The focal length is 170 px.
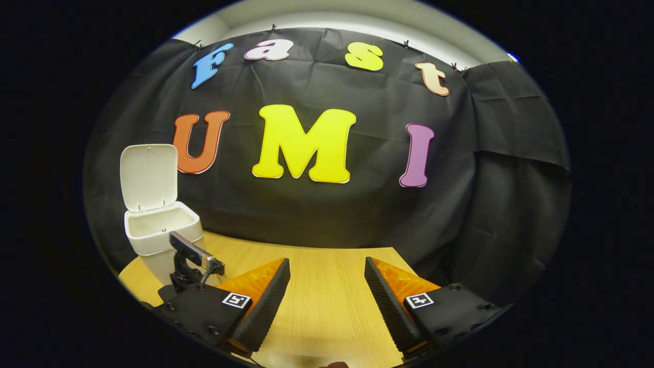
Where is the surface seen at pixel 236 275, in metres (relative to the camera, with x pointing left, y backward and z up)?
(0.329, -0.431, -0.350)

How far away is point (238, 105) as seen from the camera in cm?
53.5

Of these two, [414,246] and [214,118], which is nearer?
[214,118]

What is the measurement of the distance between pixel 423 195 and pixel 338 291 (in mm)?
604

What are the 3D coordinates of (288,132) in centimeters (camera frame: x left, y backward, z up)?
(15.6, -58.3, 24.6)

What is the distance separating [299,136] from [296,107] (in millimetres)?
147

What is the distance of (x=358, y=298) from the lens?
1.345 feet

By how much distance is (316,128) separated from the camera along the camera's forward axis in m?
0.59

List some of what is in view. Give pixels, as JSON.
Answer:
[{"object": "bin", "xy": [158, 232]}]

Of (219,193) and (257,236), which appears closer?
(219,193)

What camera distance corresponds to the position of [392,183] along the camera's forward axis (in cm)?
65.5

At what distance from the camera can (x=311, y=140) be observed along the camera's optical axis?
596mm

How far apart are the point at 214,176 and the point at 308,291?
2.044ft

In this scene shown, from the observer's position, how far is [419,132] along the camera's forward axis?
2.025 ft

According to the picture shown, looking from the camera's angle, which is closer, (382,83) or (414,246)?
(382,83)

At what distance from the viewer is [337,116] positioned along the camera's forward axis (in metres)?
0.59

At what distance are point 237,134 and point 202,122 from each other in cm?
23.8

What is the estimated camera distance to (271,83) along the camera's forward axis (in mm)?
537
